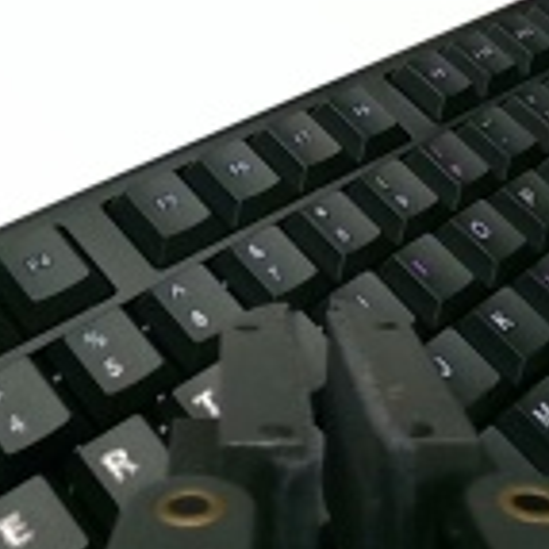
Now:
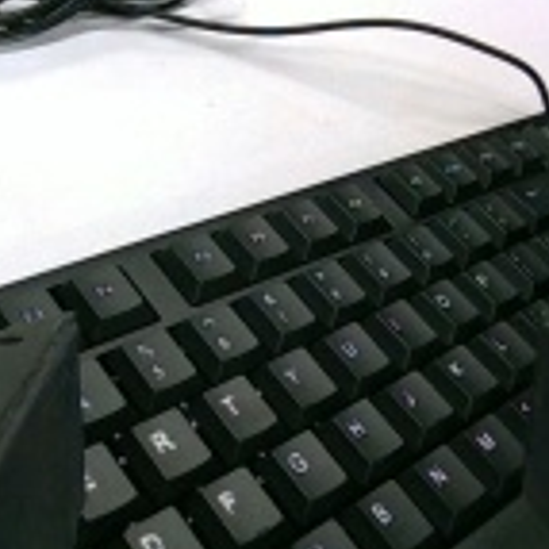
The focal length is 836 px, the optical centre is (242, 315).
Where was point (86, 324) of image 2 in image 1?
[15, 310]
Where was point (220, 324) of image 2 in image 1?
[193, 292]
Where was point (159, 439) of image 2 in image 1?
[116, 460]
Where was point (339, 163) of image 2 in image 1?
[343, 56]
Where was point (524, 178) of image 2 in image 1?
out of view
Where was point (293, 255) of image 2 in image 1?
[285, 187]
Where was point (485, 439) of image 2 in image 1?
[544, 412]
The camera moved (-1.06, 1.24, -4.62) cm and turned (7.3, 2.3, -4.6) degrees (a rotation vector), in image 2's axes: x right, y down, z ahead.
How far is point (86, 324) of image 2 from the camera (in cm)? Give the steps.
Match in image 1: (15, 310)
Lens distortion: small
Corrected for the turn = (15, 310) rotated by (-7.3, -2.3, 4.6) degrees = (-26, 398)
Parallax in x = -26 - 86 = -112 px
Pixels from centre = -26 - 242 = -268 px
Depth = (focal length * move right - pixels from centre * move ahead) / parallax = (836 * (-1.06) - (-268) * (-4.62)) / (-112) = (-886.16 - 1238.16) / (-112) = -2124.32 / (-112) = 19.0 cm
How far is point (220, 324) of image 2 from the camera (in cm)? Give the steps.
Match in image 1: (193, 292)
Lens distortion: small
Corrected for the turn = (193, 292) rotated by (-7.3, -2.3, 4.6) degrees = (157, 394)
Parallax in y = 394 - 324 = 70 px
Pixels from centre = 394 - 315 = 79 px
Depth = (focal length * move down - pixels from centre * move ahead) / parallax = (836 * 1.24 - 79 * (-4.62)) / 70 = (1036.64 - (-364.98)) / 70 = 1401.62 / 70 = 20.0 cm
